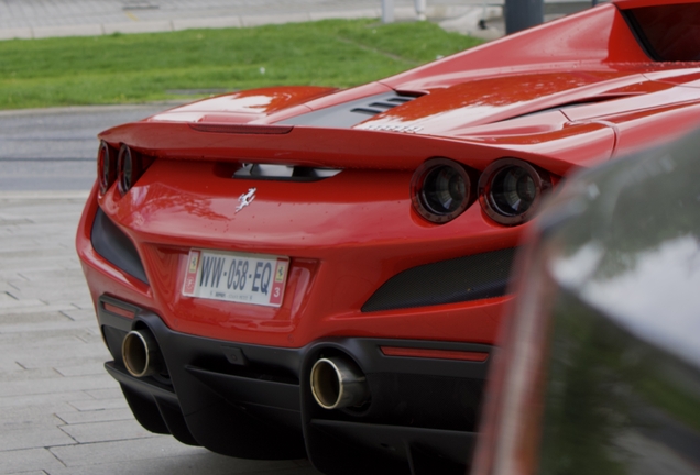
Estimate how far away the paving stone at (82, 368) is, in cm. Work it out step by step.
Edges: (55, 369), (103, 363)
Physical size: about 21.7 cm
Size in the image = sqrt((103 - 55)^2 + (369 - 363)^2) = 48 px
Focal length: about 2160 px
Distance from the camera = focal length * physical size / size in the image = 2160 * 21.7 / 48 = 976.5 cm
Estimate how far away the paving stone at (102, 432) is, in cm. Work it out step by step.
Edges: (60, 427), (154, 436)
Physical size: about 35.5 cm
Size in the image = sqrt((154 - 60)^2 + (436 - 427)^2) = 94 px
Distance from the camera = focal length * physical size / size in the image = 2160 * 35.5 / 94 = 815.7 cm
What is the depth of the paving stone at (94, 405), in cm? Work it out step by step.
Edges: (72, 406), (126, 402)
Physical size: about 21.7 cm
Size in the image = sqrt((126 - 72)^2 + (406 - 402)^2) = 54 px
Distance from the camera = focal length * physical size / size in the image = 2160 * 21.7 / 54 = 868.0 cm
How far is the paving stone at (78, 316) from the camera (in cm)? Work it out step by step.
Edges: (60, 312), (93, 309)
Physical size: about 17.4 cm
Size in the image = sqrt((93 - 60)^2 + (312 - 309)^2) = 33 px
Distance from the camera = focal length * physical size / size in the image = 2160 * 17.4 / 33 = 1138.9 cm
